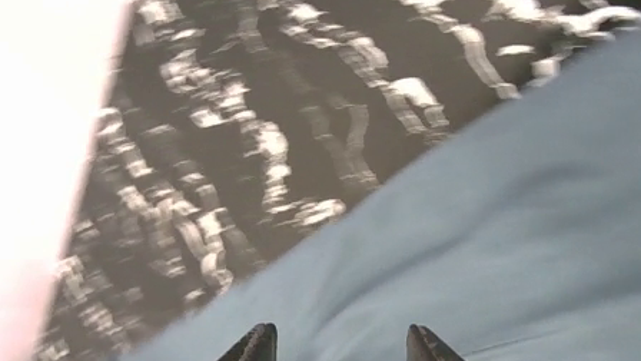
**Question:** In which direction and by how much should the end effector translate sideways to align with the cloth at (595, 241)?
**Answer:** Right 13.0 cm

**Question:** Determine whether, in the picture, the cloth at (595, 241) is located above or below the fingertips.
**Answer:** Above

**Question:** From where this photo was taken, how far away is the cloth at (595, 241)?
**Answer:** 28.6 cm

